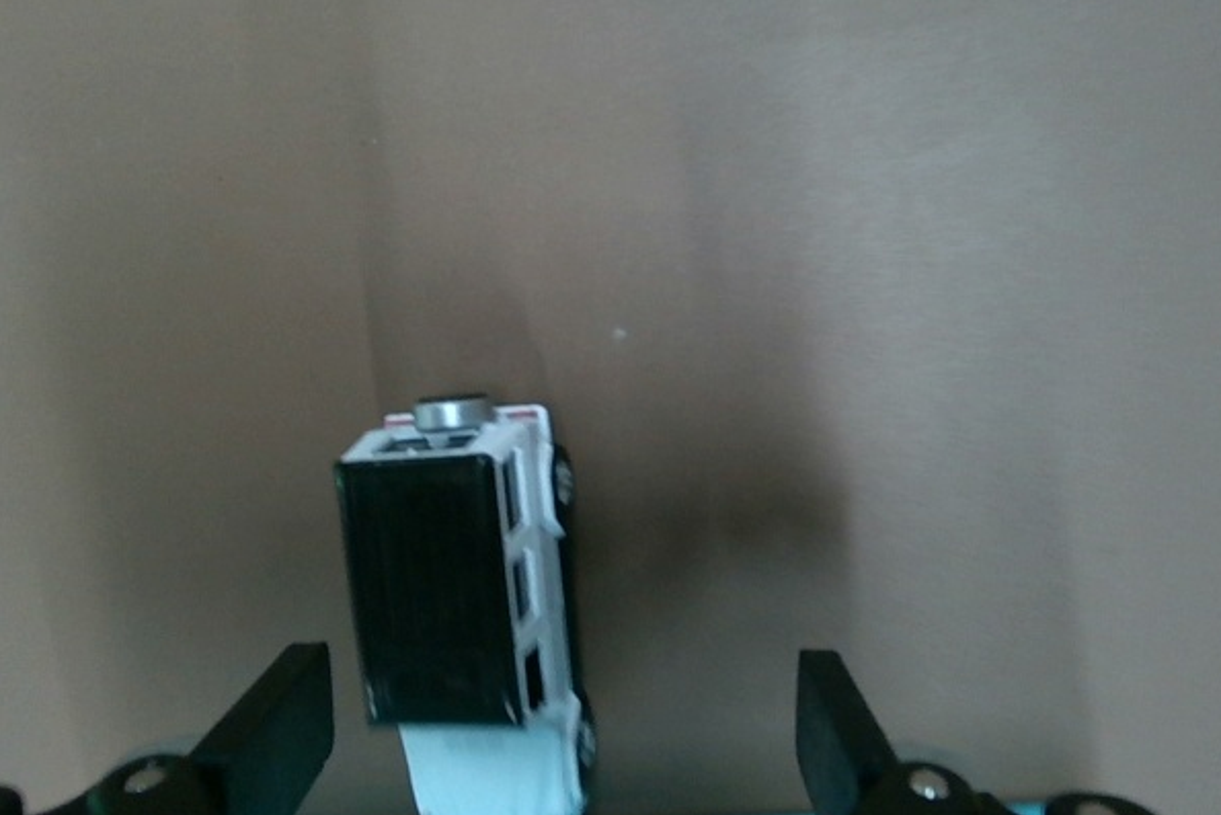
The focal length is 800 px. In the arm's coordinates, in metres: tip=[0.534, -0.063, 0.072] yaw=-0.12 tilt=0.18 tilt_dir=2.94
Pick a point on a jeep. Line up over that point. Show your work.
Jeep: at (473, 616)
Going straight down, the gripper lands at: (630, 554)
Offset right in the picture ≈ -0.028 m
Offset up in the picture ≈ 0.002 m
Picture right, in the arm's axes = (cos(yaw), sin(yaw)) = (cos(-0.12), sin(-0.12)) = (0.993, -0.120)
Picture up, in the arm's axes = (-sin(yaw), cos(yaw)) = (0.120, 0.993)
Move = offset right × picture right + offset up × picture up = -0.028 × (0.993, -0.120) + 0.002 × (0.120, 0.993) = (-0.028, 0.005) m
New position = tip + move = (0.534, -0.063) + (-0.028, 0.005) = (0.506, -0.058) m
Length of the move = √((-0.028)² + 0.005²) = 0.028 m
Already lined up (within 0.02 m)? 0.028 ≥ 0.02, so no
